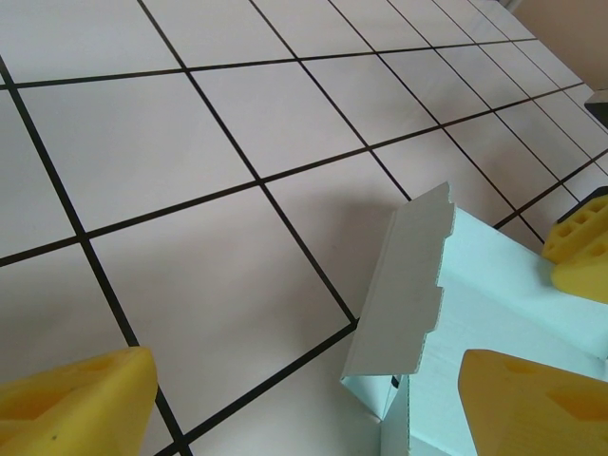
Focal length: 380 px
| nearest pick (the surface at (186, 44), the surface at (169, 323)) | surface at (169, 323) |
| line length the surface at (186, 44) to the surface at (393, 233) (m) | 0.200 |
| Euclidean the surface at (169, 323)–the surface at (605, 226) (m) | 0.257 |
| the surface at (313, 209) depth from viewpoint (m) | 0.233 |
